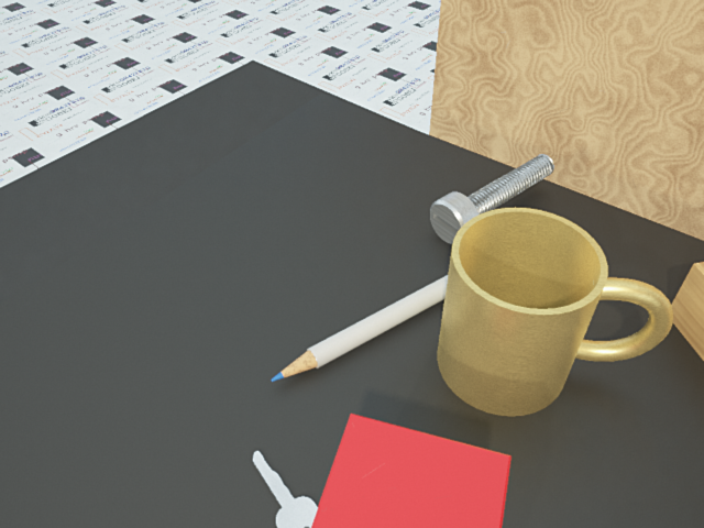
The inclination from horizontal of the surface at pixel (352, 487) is 0 degrees.
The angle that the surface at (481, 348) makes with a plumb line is 0 degrees.
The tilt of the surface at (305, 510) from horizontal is 0 degrees.
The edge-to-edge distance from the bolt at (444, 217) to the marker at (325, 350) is 1.9 cm.
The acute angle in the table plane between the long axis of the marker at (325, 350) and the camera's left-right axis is 34 degrees.
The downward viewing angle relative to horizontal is 45 degrees.
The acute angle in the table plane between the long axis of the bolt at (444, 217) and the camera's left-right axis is 39 degrees.
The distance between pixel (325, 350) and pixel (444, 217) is 11.7 cm.
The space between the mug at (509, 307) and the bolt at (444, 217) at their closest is 4.8 cm.
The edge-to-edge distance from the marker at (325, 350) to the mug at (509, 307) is 1.4 cm.
